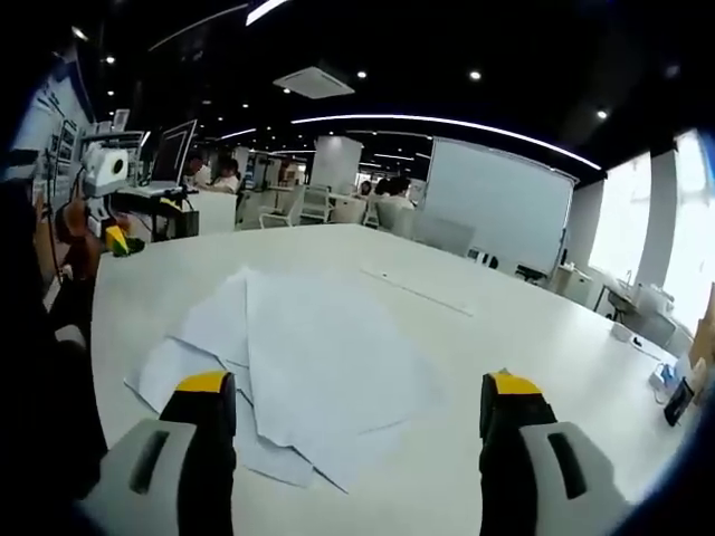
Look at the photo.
Please report the distance between the lens and pixel (310, 452). Answer: 14.3 centimetres.
What's the range from the camera to pixel (362, 203)? Answer: 377.8 centimetres.
how far between pixel (404, 304) and pixel (174, 304) Answer: 40.6 centimetres.
